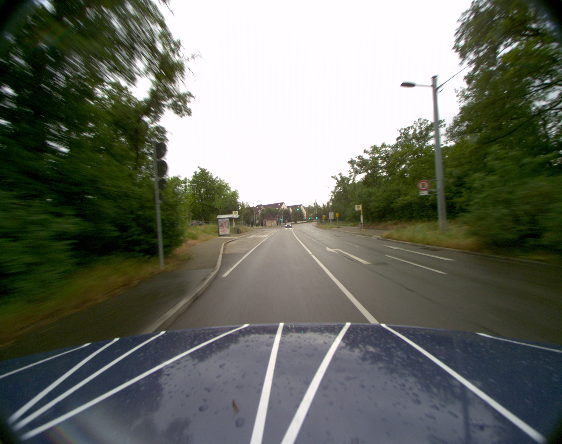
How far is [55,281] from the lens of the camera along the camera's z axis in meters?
3.74

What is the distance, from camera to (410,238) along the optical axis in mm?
11709

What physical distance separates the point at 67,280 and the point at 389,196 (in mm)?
29283

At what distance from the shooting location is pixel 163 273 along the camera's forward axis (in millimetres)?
6433

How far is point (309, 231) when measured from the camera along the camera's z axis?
31.8 m

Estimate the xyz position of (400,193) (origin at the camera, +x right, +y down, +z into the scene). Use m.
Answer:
(15.09, -3.84, 25.12)

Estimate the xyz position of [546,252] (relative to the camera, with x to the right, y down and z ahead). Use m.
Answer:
(7.32, 0.78, 5.46)

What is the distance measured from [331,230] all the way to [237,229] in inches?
613

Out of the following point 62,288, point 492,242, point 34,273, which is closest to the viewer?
point 34,273

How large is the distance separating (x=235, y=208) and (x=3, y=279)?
30839mm

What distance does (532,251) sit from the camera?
647 centimetres

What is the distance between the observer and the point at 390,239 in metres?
13.6

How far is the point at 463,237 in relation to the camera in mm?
9486

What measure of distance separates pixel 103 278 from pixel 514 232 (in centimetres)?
1265

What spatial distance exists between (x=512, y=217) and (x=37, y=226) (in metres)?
12.1

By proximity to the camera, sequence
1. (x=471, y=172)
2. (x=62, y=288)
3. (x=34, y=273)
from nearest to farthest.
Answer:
(x=34, y=273), (x=62, y=288), (x=471, y=172)

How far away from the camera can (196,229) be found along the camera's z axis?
78.5 feet

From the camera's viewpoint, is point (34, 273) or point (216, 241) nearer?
point (34, 273)

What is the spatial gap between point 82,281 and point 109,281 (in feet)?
1.57

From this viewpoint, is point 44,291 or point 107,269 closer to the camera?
point 44,291

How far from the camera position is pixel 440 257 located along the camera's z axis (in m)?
9.31

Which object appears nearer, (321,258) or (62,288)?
(62,288)

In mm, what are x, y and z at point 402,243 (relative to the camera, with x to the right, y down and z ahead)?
(7437, 1177, 12231)
